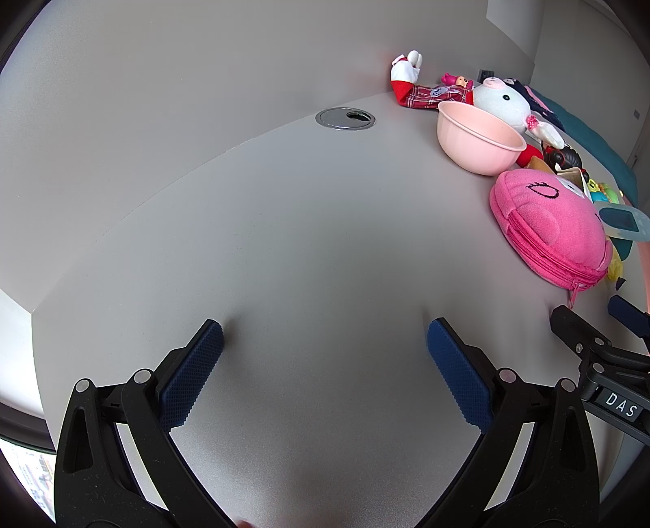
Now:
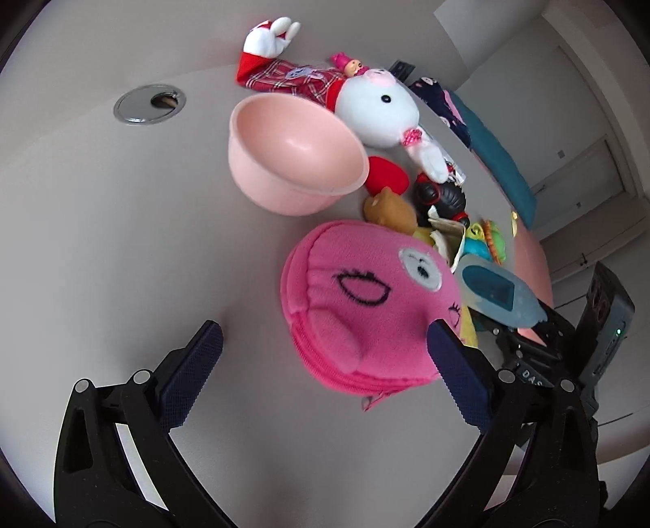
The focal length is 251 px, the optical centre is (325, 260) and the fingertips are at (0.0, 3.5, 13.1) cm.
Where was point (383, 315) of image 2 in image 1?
[560, 204]
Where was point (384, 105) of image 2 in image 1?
[507, 102]
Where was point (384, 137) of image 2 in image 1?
[515, 126]
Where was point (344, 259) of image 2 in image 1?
[528, 179]
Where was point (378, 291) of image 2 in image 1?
[552, 191]
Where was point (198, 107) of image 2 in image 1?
[386, 120]
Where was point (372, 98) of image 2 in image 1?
[498, 99]
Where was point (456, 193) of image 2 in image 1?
[573, 155]
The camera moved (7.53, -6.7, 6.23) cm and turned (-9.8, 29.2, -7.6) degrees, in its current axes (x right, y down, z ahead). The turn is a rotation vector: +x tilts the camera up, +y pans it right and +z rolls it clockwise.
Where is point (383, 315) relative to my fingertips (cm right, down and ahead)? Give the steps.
Same point in image 1: (560, 204)
Lens distortion: large, but it has little effect on this depth
With the camera's turn undone = (560, 204) rotated by (9.8, -29.2, 7.6) degrees = (398, 195)
Disparity in y = 195 − 315 = -120 px
Pixels from centre = 195 − 260 = -65 px
Depth = (focal length × move down − pixels from centre × move ahead) ÷ disparity = (251 × (-6.7) − (-65) × 6.23) ÷ (-120) = (-1681.7 − (-404.95)) ÷ (-120) = -1276.75 ÷ (-120) = 10.6 cm
Right of the camera = (x − centre x) × depth ÷ focal length = (383 − 325) × 10.6 ÷ 251 = 2.4 cm
Down from the camera = (y − centre y) × depth ÷ focal length = (315 − 260) × 10.6 ÷ 251 = 2.3 cm
From the fingertips = (right, down, depth) − fingertips = (2.4, 2.3, 10.6) − (0.0, 3.5, 13.1) = (2.4, -1.2, -2.5) cm
Would the fingertips close on that exact spot? maybe
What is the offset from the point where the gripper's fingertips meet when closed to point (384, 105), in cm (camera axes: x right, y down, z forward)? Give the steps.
Same point in image 1: (507, 102)
Lens distortion: too large to triangulate
Depth by eye ≈ 18.6 cm
Right of the camera ≈ 5.1 cm
Down from the camera ≈ -13.6 cm
From the fingertips = (right, down, depth) − fingertips = (5.1, -13.6, 18.6) − (0.0, 3.5, 13.1) = (5.1, -17.1, 5.5) cm
Would the fingertips close on that exact spot? no
